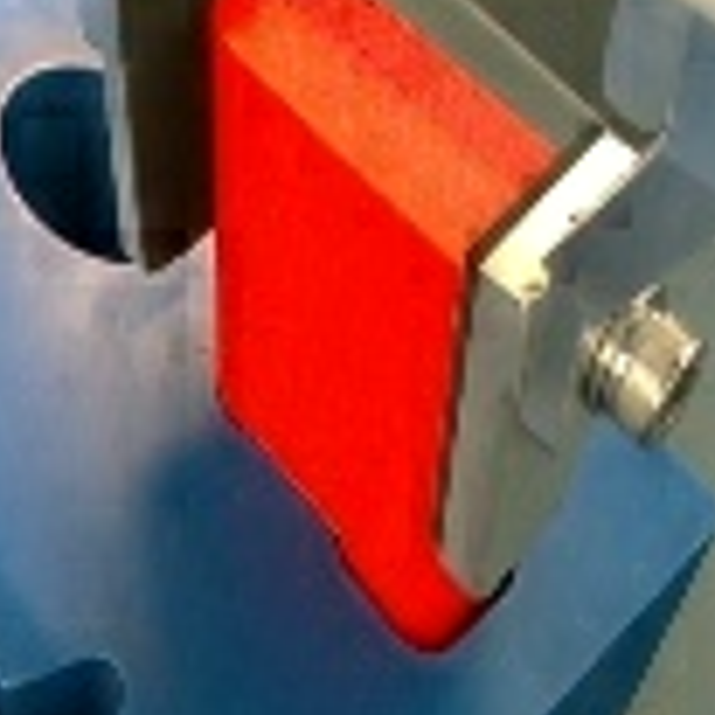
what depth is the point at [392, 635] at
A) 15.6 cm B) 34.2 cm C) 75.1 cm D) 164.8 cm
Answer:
A)
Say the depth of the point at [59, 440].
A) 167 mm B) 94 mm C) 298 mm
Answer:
A)
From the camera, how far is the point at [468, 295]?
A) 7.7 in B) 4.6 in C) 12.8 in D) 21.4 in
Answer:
B)
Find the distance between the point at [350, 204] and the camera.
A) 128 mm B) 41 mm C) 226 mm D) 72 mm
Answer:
A)
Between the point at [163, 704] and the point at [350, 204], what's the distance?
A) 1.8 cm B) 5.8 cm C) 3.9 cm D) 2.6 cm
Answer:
B)
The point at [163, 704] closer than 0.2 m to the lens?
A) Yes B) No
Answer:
A)
